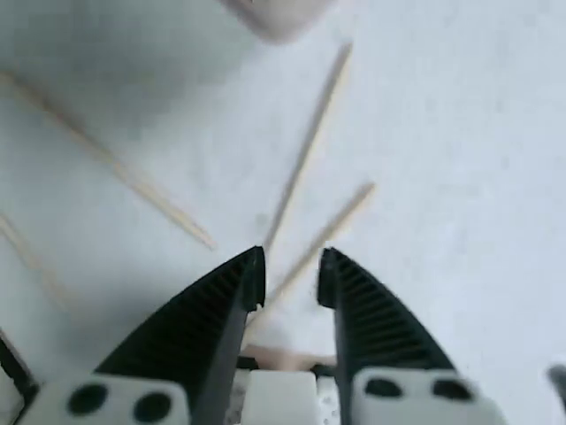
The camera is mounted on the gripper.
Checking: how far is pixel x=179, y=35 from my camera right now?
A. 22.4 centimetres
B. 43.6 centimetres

A

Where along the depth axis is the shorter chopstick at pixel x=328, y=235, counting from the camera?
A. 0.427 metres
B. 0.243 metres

B

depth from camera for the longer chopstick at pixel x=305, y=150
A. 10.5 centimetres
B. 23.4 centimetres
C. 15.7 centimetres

B

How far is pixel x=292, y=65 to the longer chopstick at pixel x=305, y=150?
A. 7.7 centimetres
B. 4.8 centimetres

B

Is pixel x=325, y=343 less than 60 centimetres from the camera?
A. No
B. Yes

B

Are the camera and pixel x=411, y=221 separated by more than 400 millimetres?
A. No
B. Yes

A

